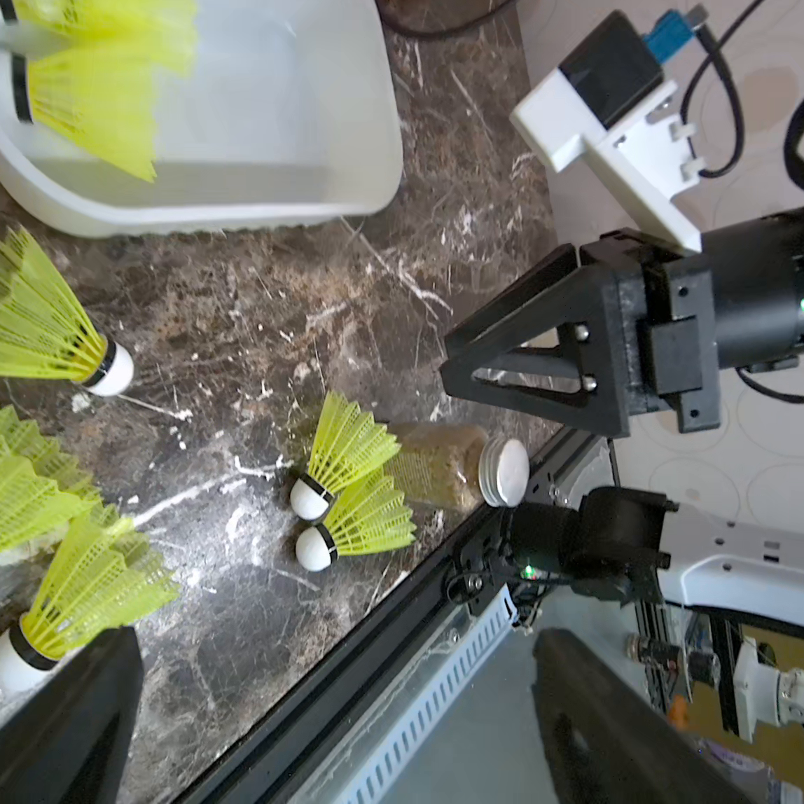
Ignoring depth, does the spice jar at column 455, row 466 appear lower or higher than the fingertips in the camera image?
The spice jar at column 455, row 466 is higher in the camera image.
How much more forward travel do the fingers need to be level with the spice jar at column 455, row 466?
Close to 20 centimeters.
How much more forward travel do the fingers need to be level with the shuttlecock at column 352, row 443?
Close to 20 centimeters.
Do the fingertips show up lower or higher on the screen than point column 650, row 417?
The fingertips are lower in the picture.
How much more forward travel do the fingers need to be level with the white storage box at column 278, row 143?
Close to 31 centimeters.
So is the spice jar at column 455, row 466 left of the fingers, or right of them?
Easy: right.
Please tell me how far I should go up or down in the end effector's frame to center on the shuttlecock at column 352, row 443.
Go 9 centimeters down.
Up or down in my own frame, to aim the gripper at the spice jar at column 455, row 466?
Go down.
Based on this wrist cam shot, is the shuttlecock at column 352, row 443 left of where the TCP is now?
nope
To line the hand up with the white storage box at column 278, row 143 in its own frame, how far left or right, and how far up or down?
You'd move 4 centimeters left and 8 centimeters up.
